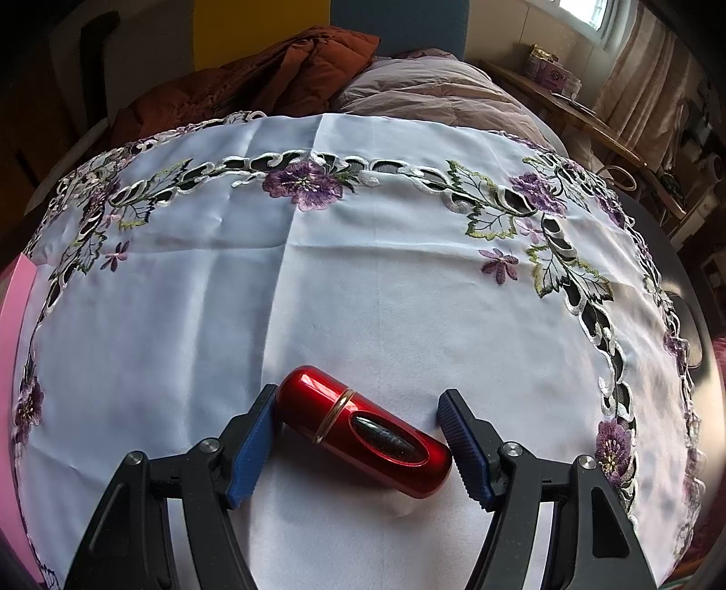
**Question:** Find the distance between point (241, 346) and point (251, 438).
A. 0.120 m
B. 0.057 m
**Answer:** B

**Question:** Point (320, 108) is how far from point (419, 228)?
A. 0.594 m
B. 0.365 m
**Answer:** B

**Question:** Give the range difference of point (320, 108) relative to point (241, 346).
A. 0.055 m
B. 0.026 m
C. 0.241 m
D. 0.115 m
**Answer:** C

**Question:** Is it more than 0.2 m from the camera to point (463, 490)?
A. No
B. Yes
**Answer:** A

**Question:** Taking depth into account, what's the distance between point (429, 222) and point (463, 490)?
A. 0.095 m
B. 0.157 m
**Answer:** B

